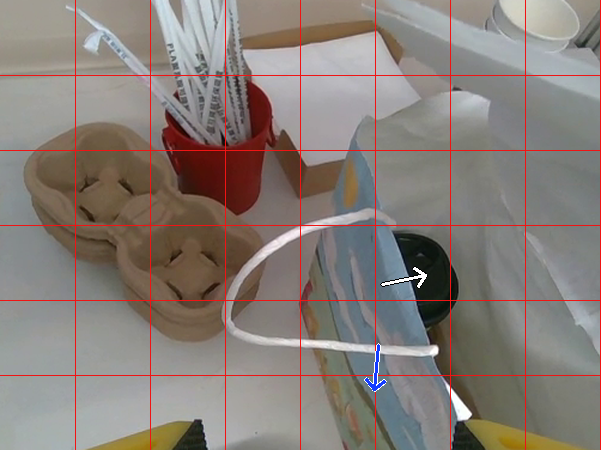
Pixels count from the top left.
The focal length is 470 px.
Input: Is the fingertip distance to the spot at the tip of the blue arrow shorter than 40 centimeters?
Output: Yes.
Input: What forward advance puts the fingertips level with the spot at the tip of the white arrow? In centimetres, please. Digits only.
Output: 27.0
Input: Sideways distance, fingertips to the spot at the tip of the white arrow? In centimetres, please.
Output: right: 8.1
